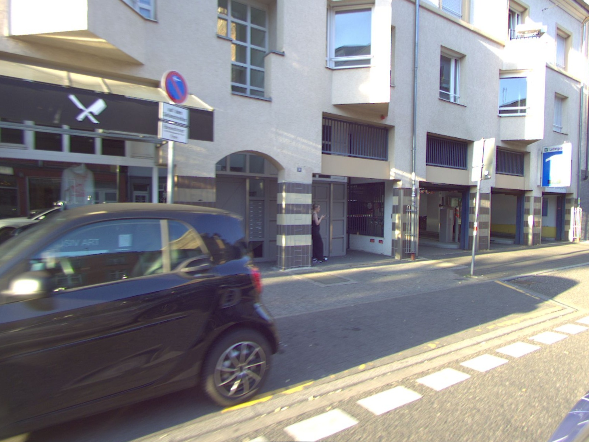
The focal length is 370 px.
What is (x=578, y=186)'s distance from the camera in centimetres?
1714

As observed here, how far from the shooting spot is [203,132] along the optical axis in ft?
20.4

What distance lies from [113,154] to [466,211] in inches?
527

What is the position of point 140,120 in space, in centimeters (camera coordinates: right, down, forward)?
(-238, -148, 565)

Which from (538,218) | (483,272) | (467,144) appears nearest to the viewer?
(483,272)

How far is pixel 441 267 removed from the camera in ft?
30.7

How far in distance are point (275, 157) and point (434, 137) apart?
20.1 feet

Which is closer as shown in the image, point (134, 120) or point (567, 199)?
point (134, 120)

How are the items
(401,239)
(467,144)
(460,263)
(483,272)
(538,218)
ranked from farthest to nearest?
(538,218) > (467,144) > (401,239) > (460,263) > (483,272)

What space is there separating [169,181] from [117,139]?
49.4 inches

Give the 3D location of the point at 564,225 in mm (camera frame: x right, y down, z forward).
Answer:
(13113, 209, 17578)

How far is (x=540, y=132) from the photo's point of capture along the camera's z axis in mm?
14990

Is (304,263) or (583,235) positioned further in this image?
(583,235)

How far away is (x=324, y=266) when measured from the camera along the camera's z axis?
9159 mm

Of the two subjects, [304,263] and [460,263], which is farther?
[460,263]

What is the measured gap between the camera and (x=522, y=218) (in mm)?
15412

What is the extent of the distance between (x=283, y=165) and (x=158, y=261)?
20.1 feet

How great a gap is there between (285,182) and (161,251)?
5.96 meters

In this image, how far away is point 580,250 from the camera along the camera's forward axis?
525 inches

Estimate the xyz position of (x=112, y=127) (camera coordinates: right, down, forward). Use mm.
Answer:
(-2703, -1340, 5467)

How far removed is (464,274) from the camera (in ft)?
28.3

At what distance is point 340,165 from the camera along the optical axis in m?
9.68

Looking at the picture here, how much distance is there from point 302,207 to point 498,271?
511 centimetres
